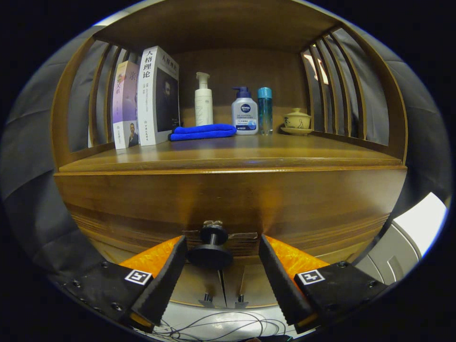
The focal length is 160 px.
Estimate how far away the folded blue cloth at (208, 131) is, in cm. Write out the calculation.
Real size ≈ 15.1 cm
Endpoints: (170, 134), (236, 129)
Size in the image = sqrt((236 - 170)^2 + (134 - 129)^2) = 66 px
Depth = focal length * real size / size in the image = 160 * 15.1 / 66 = 36.6 cm
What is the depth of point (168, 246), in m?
0.109
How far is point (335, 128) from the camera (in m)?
0.286
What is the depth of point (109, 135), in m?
0.262
